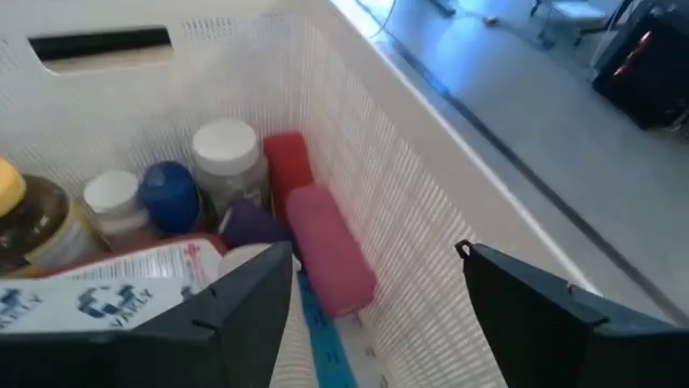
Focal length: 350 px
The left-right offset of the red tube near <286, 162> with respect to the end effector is 71 mm left.
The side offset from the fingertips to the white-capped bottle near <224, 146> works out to 115 mm left.
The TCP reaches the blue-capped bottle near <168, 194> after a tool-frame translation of 155 mm left, 40 mm down and 160 mm forward.
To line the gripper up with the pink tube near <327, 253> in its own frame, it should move 28 mm left and 77 mm down.
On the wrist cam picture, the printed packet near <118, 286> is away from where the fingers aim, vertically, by 62 mm down.
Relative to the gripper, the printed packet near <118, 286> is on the left.
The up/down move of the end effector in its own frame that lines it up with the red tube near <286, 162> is 31 mm down.
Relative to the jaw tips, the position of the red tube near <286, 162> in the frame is higher.
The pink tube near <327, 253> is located 156 mm from the end effector's fingertips.
